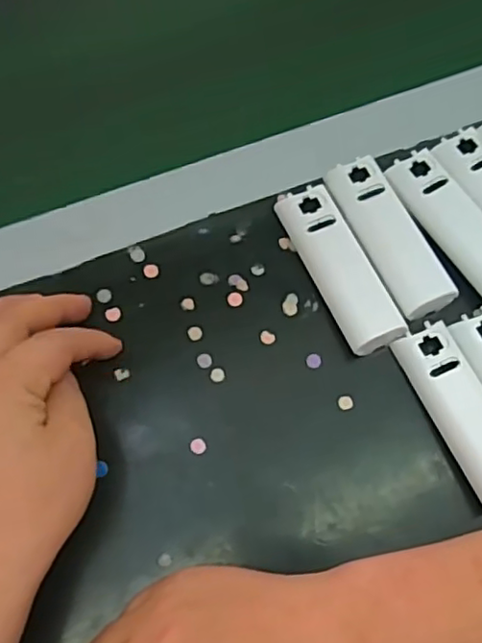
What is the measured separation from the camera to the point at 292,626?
243 millimetres

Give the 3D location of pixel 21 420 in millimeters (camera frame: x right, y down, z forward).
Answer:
(-92, 43, 270)

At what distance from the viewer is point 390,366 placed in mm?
344

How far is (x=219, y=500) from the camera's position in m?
0.321

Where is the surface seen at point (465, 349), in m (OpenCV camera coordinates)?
(0.123, 0.016, 0.335)

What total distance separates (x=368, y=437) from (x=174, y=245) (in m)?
0.157

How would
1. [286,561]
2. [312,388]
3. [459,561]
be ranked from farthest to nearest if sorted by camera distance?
1. [312,388]
2. [286,561]
3. [459,561]

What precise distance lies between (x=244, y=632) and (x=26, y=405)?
13.1 cm

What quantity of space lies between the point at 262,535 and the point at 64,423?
4.44 inches

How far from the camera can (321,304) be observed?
0.357m

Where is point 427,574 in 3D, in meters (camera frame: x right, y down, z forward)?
(0.080, 0.109, 0.255)

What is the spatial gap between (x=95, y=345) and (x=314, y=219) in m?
0.140

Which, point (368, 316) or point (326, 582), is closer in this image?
point (326, 582)

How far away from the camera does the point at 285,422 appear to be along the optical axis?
1.098 ft

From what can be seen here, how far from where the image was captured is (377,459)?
0.324 meters

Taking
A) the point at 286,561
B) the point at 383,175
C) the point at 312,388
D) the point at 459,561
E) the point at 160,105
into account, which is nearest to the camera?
the point at 459,561

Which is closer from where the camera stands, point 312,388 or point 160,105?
point 312,388

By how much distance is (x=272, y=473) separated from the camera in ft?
1.062

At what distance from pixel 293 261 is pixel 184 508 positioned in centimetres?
15.2

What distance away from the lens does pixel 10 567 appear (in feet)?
0.841

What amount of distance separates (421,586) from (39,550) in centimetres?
16.3

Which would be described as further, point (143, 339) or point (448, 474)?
point (143, 339)

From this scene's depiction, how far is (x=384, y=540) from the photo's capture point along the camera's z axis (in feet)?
1.018
